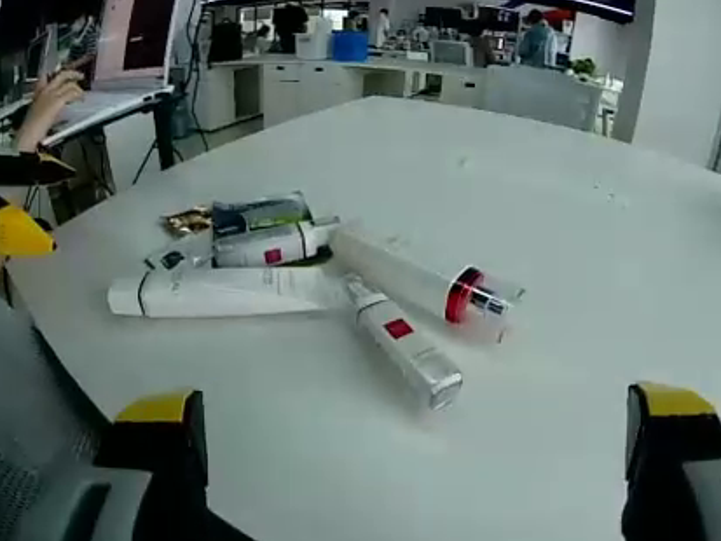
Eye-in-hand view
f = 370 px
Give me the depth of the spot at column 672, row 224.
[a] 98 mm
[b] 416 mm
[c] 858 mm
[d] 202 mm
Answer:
[b]
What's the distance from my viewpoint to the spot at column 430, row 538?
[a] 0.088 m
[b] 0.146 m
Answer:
[b]
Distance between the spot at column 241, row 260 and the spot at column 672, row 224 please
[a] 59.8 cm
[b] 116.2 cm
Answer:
[a]
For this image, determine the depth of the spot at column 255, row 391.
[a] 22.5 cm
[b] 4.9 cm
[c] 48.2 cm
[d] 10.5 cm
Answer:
[a]
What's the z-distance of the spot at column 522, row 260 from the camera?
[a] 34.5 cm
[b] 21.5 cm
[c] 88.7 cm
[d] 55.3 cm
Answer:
[a]
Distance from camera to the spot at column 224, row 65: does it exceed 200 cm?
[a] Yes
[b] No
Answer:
[a]
